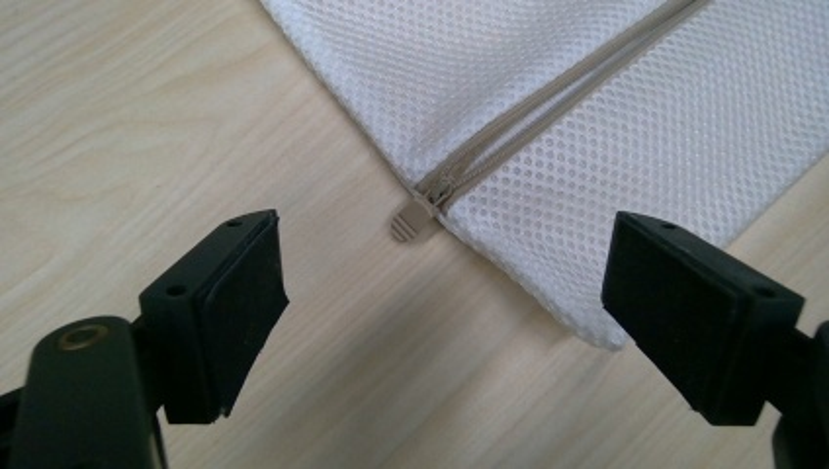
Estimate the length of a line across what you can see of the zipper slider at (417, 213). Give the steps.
Physical size ≈ 3.0 cm
Edge pixels: (394, 237), (452, 179)
Size in the image = sqrt((452 - 394)^2 + (237 - 179)^2) = 82 px
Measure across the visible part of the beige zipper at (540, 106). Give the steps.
Physical size ≈ 1.4 cm
Edge pixels: (530, 94), (552, 121)
Size in the image = sqrt((552 - 530)^2 + (121 - 94)^2) = 35 px
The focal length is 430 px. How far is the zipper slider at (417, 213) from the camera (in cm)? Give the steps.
Depth = focal length * physical size / size in the image = 430 * 3.0 / 82 = 15.7 cm
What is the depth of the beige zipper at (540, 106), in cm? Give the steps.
Depth = focal length * physical size / size in the image = 430 * 1.4 / 35 = 17.2 cm
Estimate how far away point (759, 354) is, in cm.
6.8
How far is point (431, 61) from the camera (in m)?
0.169
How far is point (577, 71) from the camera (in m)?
0.166
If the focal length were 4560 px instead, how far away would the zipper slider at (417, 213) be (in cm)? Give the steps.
Depth = focal length * physical size / size in the image = 4560 * 3.0 / 82 = 166.8 cm
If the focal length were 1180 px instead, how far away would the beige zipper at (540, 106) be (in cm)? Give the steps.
Depth = focal length * physical size / size in the image = 1180 * 1.4 / 35 = 47.2 cm
